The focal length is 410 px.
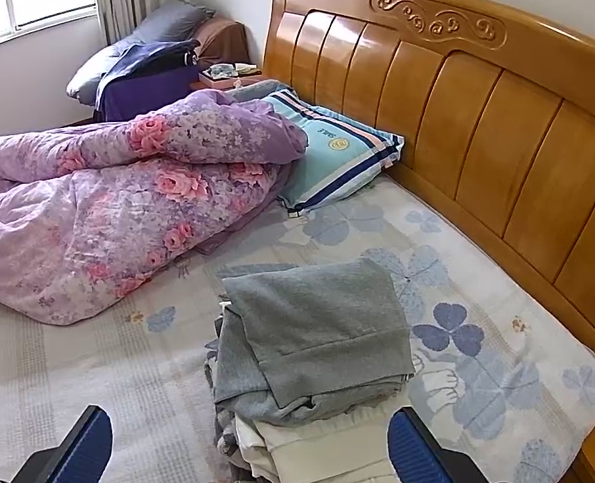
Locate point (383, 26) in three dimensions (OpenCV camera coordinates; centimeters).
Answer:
(27.7, -66.8, 110.9)

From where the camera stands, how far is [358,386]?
0.508m

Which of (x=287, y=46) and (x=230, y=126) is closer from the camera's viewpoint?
(x=230, y=126)

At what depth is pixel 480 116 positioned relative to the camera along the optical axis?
894 millimetres

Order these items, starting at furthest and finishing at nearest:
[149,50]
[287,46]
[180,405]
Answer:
[149,50] > [287,46] > [180,405]

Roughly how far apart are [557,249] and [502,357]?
0.908ft

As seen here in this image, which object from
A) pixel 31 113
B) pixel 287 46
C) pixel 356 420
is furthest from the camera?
pixel 31 113

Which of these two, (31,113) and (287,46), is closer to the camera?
(287,46)

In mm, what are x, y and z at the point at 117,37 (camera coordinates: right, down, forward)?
(-1235, -1557, 2496)

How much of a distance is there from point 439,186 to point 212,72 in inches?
59.45

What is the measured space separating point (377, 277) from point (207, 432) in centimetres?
36.0

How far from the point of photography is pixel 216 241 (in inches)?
38.08

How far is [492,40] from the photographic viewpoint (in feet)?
2.669

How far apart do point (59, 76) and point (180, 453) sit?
297.4 centimetres

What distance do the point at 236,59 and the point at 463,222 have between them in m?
1.728

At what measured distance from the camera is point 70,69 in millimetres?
2509

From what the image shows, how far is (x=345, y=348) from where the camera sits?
52.4 cm

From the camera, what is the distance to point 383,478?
18.44 inches

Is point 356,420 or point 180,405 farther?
point 180,405

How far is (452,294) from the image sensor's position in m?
0.846

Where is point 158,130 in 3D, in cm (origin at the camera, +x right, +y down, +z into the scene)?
(-31.0, -26.5, 87.3)

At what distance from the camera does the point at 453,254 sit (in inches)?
37.22

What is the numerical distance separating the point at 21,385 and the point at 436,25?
51.15 inches
